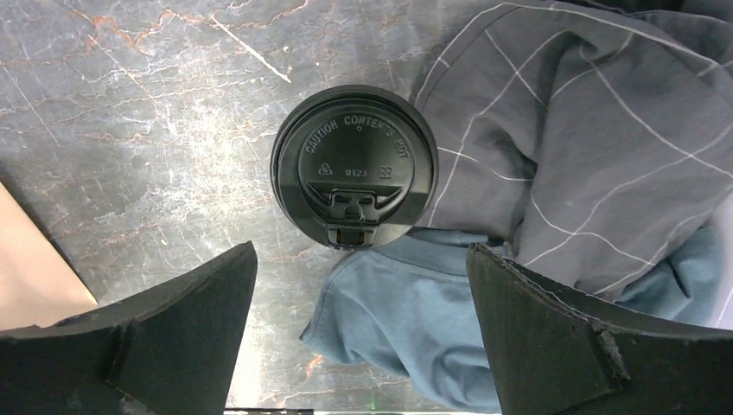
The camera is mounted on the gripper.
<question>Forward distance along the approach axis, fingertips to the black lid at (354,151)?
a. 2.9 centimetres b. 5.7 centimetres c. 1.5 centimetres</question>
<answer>b</answer>
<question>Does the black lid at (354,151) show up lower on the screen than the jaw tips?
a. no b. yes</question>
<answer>a</answer>
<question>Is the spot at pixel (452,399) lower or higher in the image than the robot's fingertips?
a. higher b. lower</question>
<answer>b</answer>
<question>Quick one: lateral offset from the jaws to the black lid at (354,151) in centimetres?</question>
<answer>0.3 centimetres left</answer>
